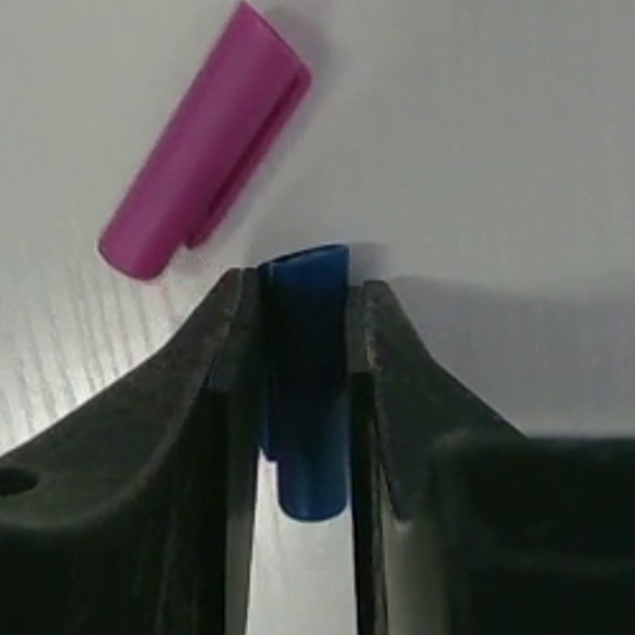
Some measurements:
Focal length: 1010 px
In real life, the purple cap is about 0.041 m long.
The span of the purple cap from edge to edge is 0.014 m.
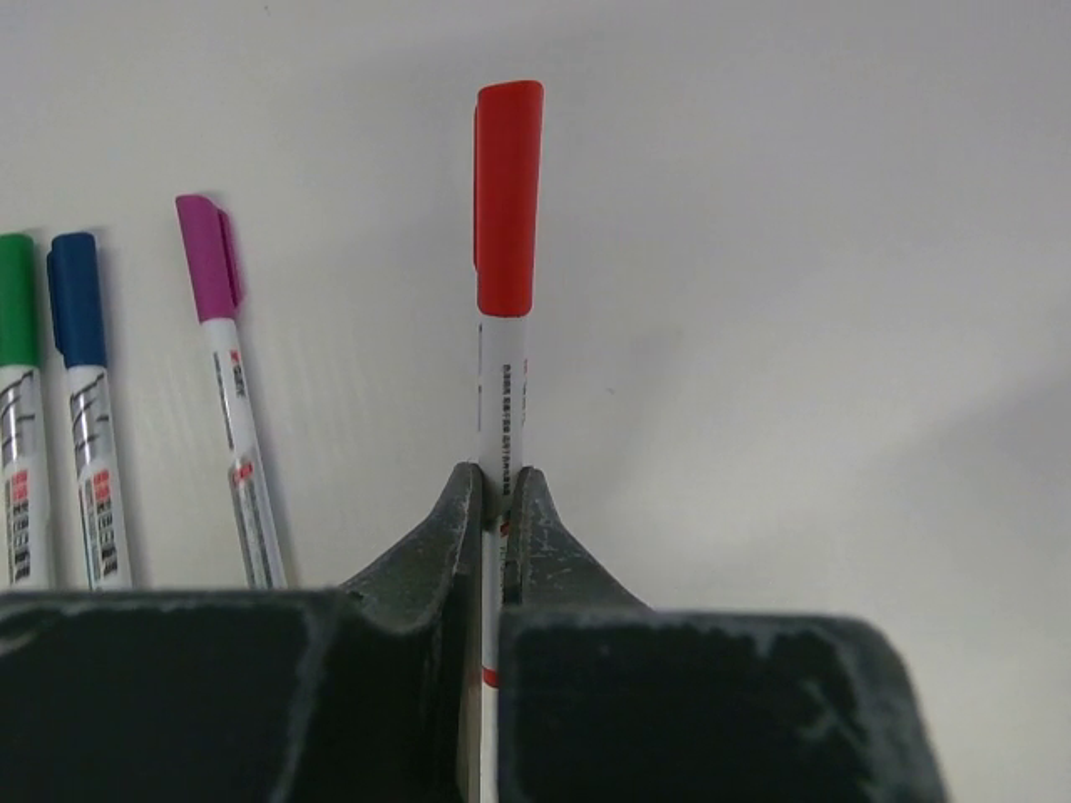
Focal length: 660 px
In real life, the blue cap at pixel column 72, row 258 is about 0.040 m long.
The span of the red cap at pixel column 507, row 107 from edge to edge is 0.011 m.
